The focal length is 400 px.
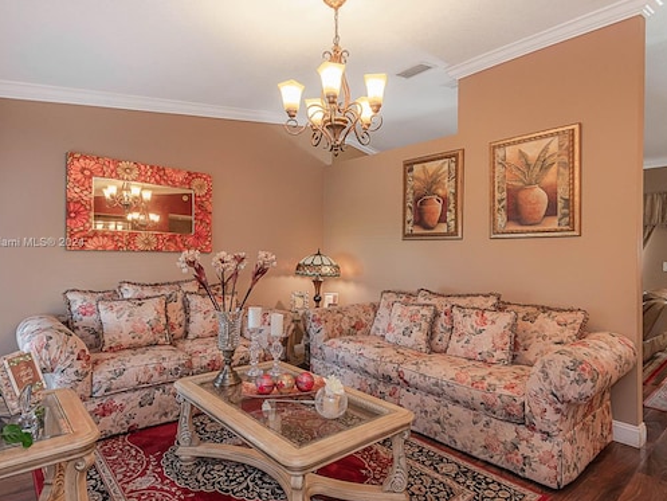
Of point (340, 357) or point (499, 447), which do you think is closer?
point (499, 447)

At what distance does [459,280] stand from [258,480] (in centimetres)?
238

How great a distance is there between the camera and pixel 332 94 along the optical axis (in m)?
2.42

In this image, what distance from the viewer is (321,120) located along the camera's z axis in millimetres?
2651

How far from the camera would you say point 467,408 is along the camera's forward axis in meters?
2.53

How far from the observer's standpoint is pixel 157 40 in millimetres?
2951

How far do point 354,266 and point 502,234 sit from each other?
6.16 feet

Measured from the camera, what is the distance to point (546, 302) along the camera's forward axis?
3.13 metres

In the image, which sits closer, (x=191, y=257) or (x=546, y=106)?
(x=191, y=257)

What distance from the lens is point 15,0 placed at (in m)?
2.43

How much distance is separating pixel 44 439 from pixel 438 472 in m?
1.95

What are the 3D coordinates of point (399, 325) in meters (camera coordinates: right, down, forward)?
(0.57, 0.64, 3.45)

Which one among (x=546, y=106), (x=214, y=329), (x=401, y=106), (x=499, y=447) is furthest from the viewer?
(x=401, y=106)

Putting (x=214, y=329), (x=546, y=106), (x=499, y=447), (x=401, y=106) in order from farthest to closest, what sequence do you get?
(x=401, y=106) → (x=214, y=329) → (x=546, y=106) → (x=499, y=447)

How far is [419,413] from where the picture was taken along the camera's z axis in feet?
9.24

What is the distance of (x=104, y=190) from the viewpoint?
12.4 ft

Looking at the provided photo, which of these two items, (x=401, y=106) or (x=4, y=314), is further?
(x=401, y=106)

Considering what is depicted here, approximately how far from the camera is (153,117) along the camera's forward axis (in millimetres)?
4041

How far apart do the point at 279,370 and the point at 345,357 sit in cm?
93

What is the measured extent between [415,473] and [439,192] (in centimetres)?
249

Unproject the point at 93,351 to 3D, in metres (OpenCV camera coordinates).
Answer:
(-1.91, 0.80, 3.28)

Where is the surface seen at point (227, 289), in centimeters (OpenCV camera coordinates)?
(-115, 42, 444)

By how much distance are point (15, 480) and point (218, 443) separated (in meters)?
1.08
